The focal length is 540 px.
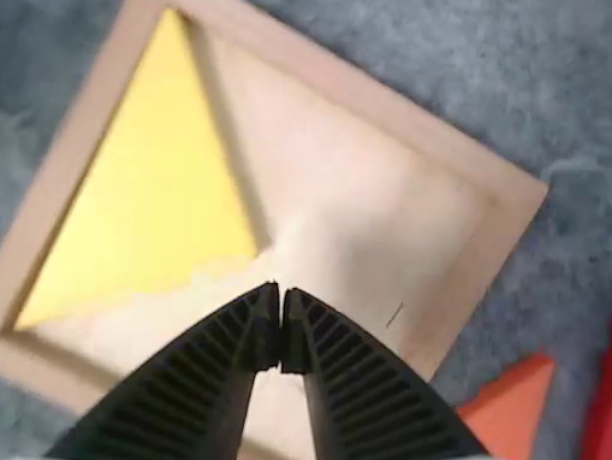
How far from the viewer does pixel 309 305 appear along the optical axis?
12.0 cm

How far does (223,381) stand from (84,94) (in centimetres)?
9.3

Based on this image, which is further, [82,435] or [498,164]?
[498,164]

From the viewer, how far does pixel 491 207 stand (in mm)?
159

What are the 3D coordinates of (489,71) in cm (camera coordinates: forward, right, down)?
(15.9, 5.4, -4.6)

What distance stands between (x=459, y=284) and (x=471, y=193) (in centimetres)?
2.7

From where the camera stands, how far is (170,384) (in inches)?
3.75

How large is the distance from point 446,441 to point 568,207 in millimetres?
108

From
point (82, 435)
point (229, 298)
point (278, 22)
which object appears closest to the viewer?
point (82, 435)

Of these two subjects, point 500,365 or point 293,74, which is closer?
point 293,74

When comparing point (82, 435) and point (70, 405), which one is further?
point (70, 405)

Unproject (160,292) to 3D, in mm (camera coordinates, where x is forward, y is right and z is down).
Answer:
(163, -43, 18)

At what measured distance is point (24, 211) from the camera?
0.151 metres

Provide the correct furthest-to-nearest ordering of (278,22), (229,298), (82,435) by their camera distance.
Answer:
(229,298) → (278,22) → (82,435)

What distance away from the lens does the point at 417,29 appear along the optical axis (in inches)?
6.16

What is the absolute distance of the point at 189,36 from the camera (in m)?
0.153

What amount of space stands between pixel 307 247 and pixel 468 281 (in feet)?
0.159

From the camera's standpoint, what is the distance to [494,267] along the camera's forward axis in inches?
6.35

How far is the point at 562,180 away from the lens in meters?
0.166

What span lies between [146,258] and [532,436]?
0.130 metres

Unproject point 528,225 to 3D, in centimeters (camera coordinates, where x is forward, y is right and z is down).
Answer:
(16.9, 6.8, -0.1)

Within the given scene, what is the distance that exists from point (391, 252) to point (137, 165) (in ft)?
0.257

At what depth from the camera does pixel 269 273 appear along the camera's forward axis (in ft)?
0.538
